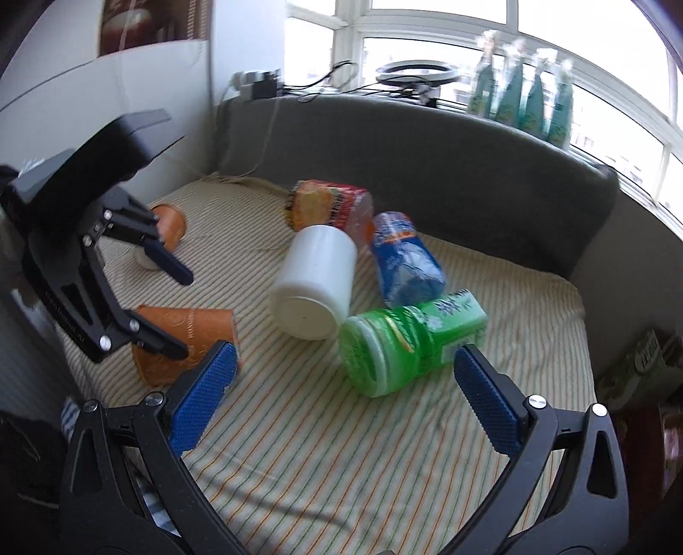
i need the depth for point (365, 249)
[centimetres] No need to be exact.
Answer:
36cm
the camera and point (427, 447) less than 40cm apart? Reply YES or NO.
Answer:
YES
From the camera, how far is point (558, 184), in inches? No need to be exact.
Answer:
11in
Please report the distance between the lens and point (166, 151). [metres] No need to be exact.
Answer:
0.50m
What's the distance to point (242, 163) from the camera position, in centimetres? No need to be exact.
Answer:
57cm
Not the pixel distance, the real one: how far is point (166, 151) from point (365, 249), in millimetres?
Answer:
558mm
